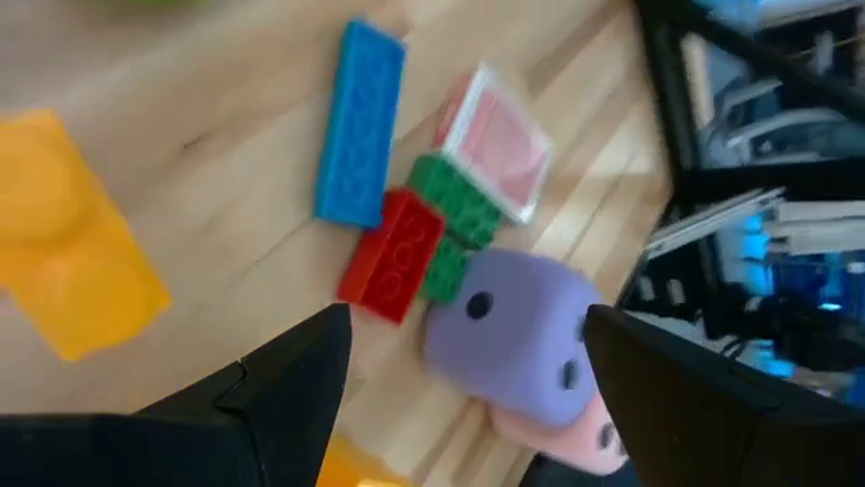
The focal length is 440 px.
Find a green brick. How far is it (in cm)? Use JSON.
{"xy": [454, 215], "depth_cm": 25.0}
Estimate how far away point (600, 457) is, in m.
0.268
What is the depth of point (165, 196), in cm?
16.6
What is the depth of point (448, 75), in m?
0.265
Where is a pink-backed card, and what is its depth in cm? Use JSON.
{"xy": [493, 140], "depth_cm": 27.1}
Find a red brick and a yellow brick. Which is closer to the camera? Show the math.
Red brick: at (392, 253), depth ≈ 21.9 cm
Yellow brick: at (68, 257), depth ≈ 10.9 cm
Comparison: 10.9 < 21.9
Closer: yellow brick
